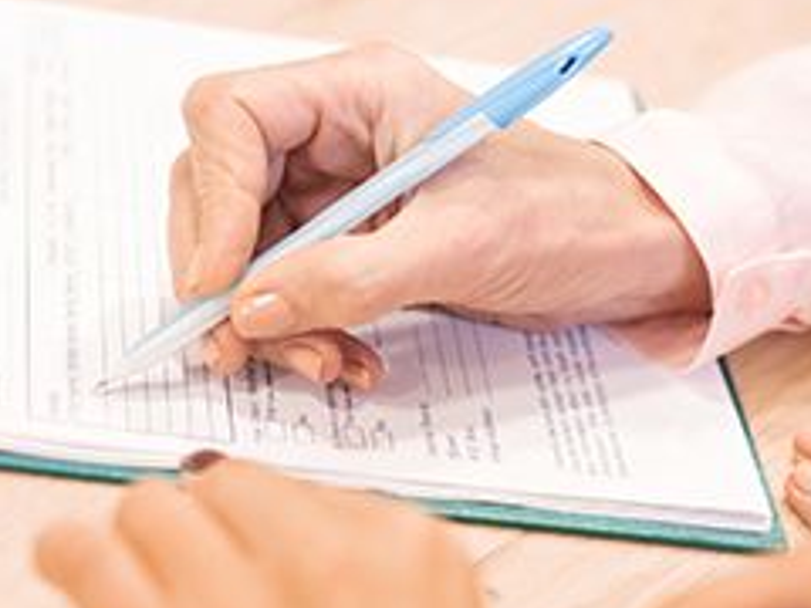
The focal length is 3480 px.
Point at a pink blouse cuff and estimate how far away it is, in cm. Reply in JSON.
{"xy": [711, 231], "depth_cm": 85.9}
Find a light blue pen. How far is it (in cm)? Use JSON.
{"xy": [376, 190], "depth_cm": 81.4}
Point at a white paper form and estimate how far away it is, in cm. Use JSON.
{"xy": [45, 261], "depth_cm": 83.2}
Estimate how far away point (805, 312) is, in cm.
87.5
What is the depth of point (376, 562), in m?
0.711
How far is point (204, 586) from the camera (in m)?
0.709
